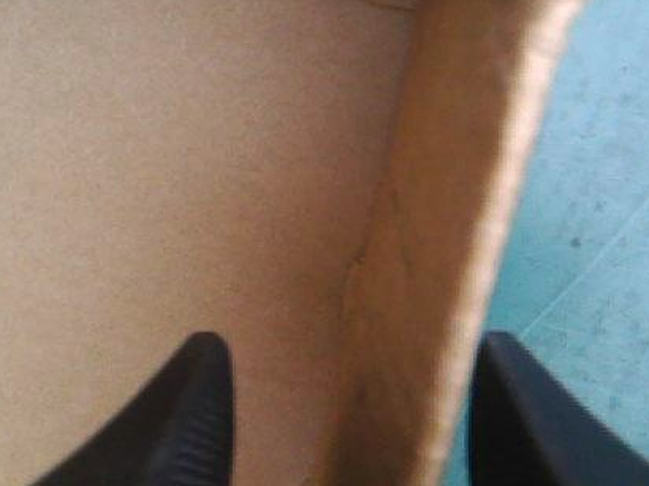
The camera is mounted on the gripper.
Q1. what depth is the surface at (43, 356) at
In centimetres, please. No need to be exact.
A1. Looks like 19cm.

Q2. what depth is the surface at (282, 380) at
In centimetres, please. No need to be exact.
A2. Looks like 18cm.

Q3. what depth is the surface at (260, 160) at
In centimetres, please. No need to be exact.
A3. Looks like 18cm.

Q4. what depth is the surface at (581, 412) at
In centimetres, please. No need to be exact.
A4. Looks like 10cm.

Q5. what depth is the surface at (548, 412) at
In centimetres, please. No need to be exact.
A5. Looks like 9cm.

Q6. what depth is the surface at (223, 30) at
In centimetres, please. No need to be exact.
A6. Looks like 17cm.

